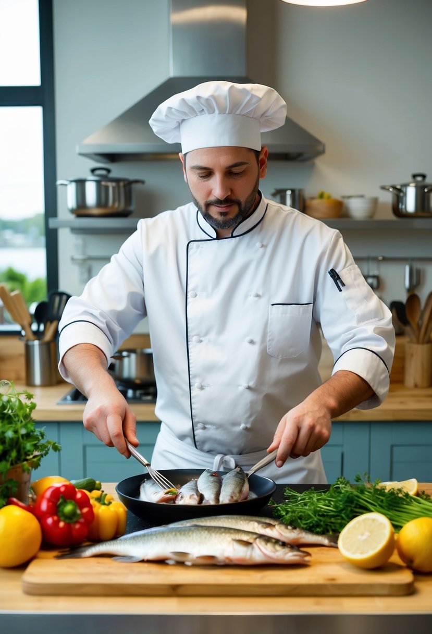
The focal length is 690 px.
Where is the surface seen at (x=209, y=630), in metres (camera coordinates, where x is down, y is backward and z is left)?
(0.46, -1.01, 0.01)

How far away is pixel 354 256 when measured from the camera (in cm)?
339

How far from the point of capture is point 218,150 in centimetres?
171

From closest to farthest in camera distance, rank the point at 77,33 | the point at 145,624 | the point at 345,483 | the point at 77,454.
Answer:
the point at 145,624 → the point at 345,483 → the point at 77,454 → the point at 77,33

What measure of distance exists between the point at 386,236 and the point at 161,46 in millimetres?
1415

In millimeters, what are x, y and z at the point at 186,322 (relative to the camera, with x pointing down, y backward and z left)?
(15, -1864, 81)

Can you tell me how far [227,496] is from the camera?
50.5 inches

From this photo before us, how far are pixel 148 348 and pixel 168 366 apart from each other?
1390 millimetres

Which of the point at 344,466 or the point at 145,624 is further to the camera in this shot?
the point at 344,466

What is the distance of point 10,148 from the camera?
338cm

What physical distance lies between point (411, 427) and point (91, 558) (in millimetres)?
1857

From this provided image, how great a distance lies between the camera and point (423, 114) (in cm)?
331

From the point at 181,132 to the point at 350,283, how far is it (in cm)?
60

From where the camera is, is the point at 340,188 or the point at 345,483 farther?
the point at 340,188

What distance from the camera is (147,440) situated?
8.90 ft

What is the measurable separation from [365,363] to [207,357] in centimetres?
44

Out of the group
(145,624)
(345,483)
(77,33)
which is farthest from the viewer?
(77,33)

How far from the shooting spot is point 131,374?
9.47 feet

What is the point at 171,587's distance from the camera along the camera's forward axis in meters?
1.06

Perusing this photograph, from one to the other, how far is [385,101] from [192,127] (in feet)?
6.09

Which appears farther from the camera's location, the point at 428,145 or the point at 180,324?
the point at 428,145

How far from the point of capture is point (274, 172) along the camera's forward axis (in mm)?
3340

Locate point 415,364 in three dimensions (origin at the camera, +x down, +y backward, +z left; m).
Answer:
(0.21, -3.08, -0.89)
